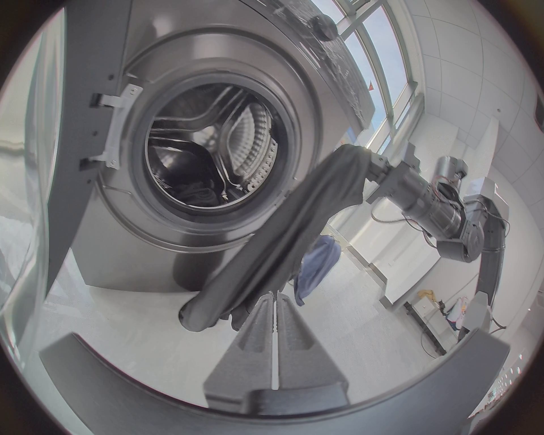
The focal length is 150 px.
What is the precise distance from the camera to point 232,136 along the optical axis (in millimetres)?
472

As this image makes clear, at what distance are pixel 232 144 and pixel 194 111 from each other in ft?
0.576

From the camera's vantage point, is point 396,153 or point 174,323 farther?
point 396,153

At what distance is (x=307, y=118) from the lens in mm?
262

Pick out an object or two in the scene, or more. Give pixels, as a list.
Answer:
- hanging cloth (284,238)

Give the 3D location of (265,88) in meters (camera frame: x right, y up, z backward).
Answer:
(-0.010, 0.212, -0.193)

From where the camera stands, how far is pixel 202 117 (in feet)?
1.252

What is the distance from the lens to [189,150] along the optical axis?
0.435 meters

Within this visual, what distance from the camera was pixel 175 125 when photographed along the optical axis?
1.186ft

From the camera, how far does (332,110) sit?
0.263 meters

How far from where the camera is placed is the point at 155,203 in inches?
9.03

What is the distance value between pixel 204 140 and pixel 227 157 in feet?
0.346

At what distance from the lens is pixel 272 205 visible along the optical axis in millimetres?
380

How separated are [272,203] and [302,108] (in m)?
0.227

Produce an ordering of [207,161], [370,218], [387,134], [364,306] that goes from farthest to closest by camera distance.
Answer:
[370,218] > [387,134] > [364,306] > [207,161]

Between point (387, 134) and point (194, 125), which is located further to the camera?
point (387, 134)

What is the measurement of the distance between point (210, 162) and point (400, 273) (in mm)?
2732

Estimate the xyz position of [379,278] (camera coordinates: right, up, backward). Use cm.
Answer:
(172.9, -97.0, -192.0)
